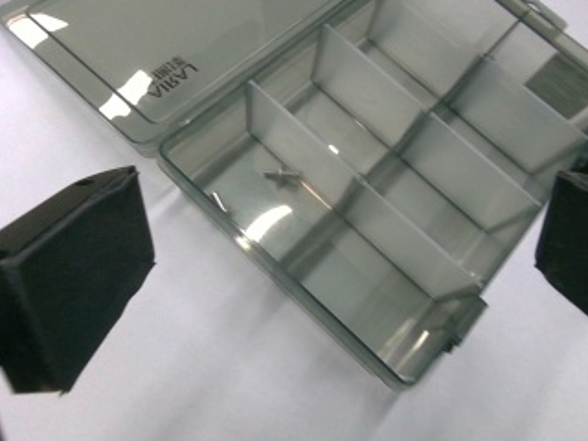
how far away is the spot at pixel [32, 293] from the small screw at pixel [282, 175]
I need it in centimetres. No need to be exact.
15
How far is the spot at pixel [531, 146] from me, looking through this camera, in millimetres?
203
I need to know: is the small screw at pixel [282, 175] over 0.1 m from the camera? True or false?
True
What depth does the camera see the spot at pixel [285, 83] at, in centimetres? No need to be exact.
22
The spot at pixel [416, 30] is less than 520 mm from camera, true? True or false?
True
